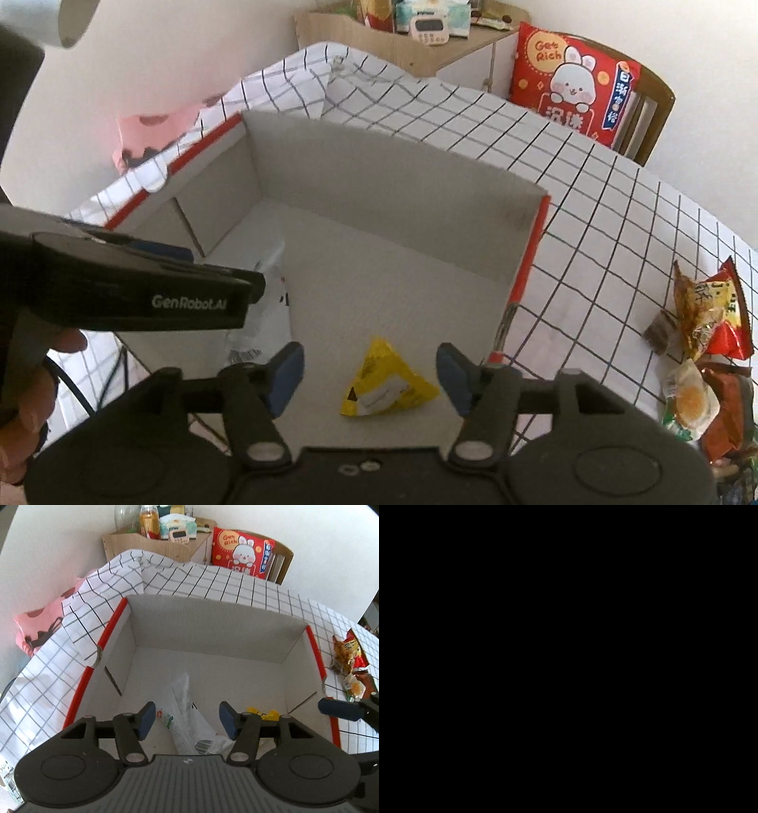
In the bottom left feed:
(1) Measure the straight-line distance from the surface at [239, 605] to the cardboard box located at [213, 628].
Solution: Straight line: 4.8 centimeters.
(2) Which is farther away in this picture, the surface at [230, 575] or the cardboard box located at [213, 628]?
Solution: The surface at [230, 575] is further away.
(3) Depth check: is the surface at [81, 735] in front of the surface at [68, 602] from the camera's point of view? Yes or no?
Solution: Yes.
(4) I'm checking: the white snack packet located at [187, 718] further than 16 centimeters from the camera? Yes or no?
Solution: Yes.
(5) I'd like the distance from the camera to the surface at [186, 696].
Solution: Estimated at 22.1 centimeters.
(6) Which is closer: the surface at [201, 539], the surface at [239, 605]?
Solution: Should be the surface at [239, 605].
(7) Depth reading at the surface at [225, 659]?
Solution: Approximately 25.9 centimeters.
(8) How far apart, point to point, are the white snack packet located at [187, 718] and the surface at [230, 575]?
Solution: I get 37.5 centimeters.
